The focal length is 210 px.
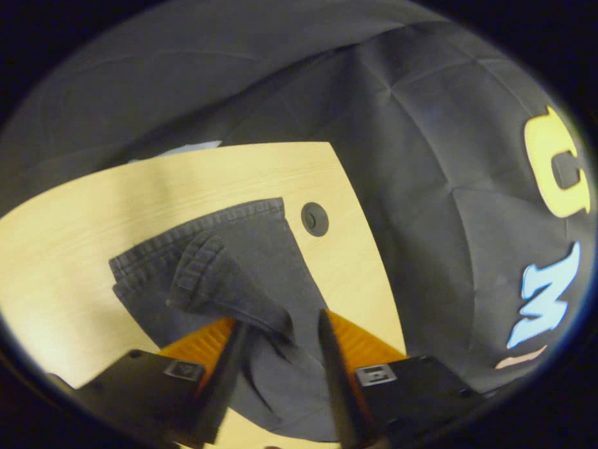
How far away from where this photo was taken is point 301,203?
13.08 inches

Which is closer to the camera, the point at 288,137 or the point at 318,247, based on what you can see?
the point at 318,247

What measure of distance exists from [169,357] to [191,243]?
14.1cm

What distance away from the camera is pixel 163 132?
29.89 inches

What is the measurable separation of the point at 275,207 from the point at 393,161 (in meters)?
0.464

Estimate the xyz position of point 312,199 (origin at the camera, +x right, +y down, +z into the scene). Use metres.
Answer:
(0.024, -0.048, 0.352)

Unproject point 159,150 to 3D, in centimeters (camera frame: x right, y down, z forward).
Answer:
(-77.4, -48.0, 90.3)

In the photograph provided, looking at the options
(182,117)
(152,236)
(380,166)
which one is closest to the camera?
(152,236)

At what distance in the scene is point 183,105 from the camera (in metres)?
0.645

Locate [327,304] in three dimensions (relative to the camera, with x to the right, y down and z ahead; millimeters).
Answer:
(46, 144, 307)

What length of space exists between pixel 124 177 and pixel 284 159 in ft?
0.812

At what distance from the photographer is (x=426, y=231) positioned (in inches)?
20.73

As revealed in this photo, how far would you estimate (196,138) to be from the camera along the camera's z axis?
101.6cm

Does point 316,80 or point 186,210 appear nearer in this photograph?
point 186,210

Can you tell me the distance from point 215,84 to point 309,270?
0.868 m

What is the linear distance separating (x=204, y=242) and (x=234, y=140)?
1164 millimetres

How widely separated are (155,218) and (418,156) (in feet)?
2.100

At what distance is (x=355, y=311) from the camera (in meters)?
0.353

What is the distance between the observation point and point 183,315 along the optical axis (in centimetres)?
15.4

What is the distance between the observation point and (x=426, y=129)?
470 mm

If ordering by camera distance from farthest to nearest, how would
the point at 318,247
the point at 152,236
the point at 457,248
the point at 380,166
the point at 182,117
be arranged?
the point at 182,117
the point at 380,166
the point at 457,248
the point at 318,247
the point at 152,236

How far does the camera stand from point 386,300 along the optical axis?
1.431 ft

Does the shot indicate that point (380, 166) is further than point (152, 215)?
Yes
